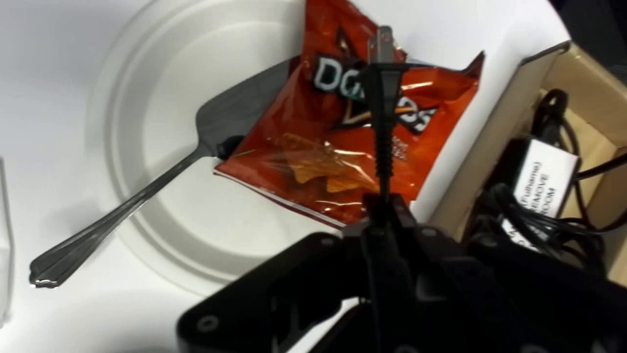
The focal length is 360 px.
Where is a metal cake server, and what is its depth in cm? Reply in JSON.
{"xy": [235, 111], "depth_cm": 24.9}
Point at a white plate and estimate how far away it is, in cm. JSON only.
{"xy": [169, 98], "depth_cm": 24.2}
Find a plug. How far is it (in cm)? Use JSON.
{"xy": [384, 92], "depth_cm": 15.1}
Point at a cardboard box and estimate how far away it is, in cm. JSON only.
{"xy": [504, 127], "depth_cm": 26.2}
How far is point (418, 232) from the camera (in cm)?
12.8
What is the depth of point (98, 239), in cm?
21.6
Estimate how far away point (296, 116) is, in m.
0.219
